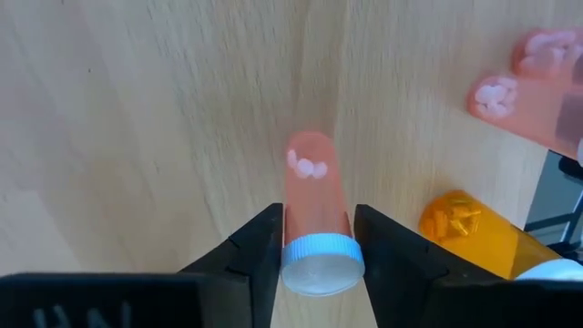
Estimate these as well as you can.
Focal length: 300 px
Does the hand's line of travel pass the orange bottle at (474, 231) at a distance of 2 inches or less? No
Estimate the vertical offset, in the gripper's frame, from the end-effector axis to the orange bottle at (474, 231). 2.9 centimeters down
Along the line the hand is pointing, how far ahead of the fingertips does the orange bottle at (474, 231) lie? Approximately 3.6 centimeters
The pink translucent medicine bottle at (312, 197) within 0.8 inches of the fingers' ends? Yes
